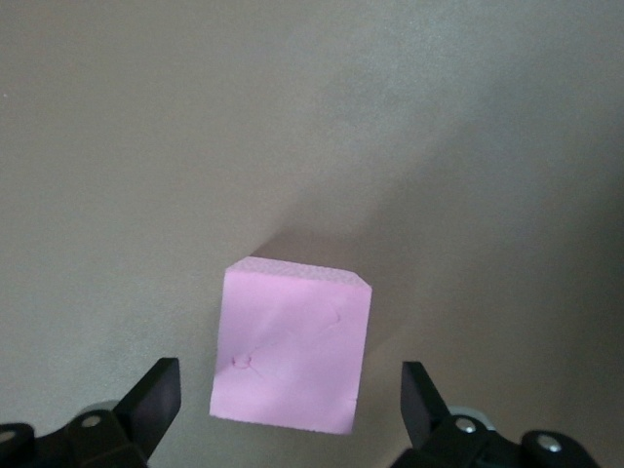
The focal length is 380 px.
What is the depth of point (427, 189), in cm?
21.0
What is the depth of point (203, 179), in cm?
20.8
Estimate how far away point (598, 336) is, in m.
0.22
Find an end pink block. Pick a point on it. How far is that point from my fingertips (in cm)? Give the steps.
Where the fingertips would meet: at (291, 381), depth ≈ 16.4 cm
End pink block: at (293, 317), depth ≈ 15.1 cm
Ahead = object depth − fingertip depth = 15.1 − 16.4 = -1.3 cm
Right of the fingertips ≈ 0.2 cm
Down from the fingertips ≈ -3.1 cm
Total distance = √(ahead² + right² + down²) = √((-1.3)² + 0.2² + (-3.1)²) = 3.4 cm
